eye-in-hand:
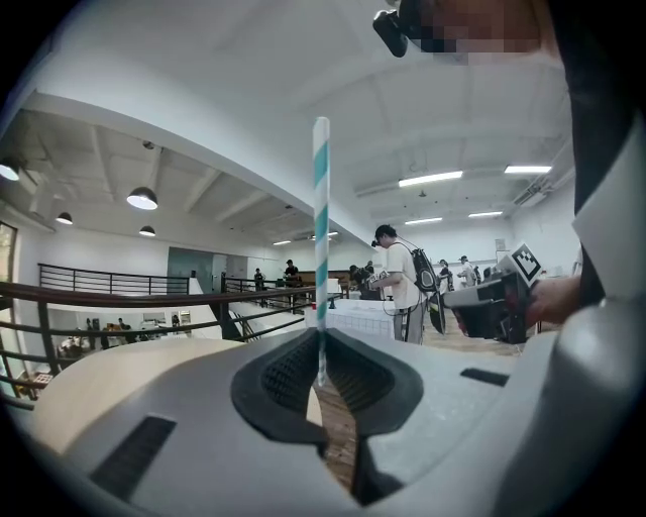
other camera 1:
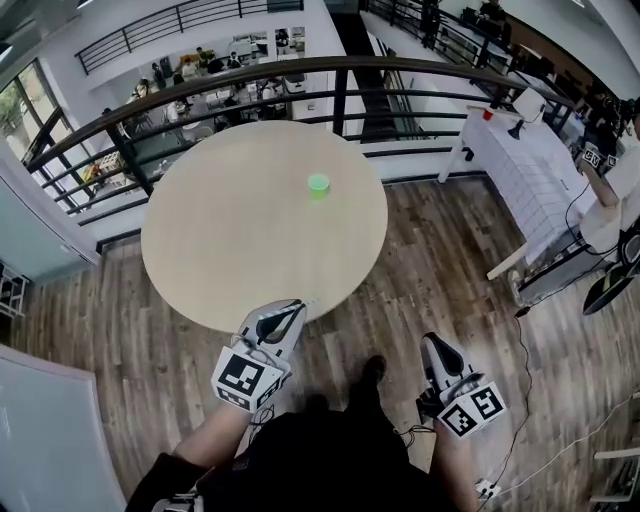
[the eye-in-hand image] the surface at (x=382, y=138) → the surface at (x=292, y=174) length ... 2.06 m
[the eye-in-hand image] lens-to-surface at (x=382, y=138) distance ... 2.46 m
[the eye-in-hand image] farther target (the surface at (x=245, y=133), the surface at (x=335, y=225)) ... the surface at (x=335, y=225)
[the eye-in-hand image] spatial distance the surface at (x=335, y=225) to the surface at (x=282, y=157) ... 1.65 m
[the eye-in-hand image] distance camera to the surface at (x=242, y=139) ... 1.25 m
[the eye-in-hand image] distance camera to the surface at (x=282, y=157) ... 1.77 m
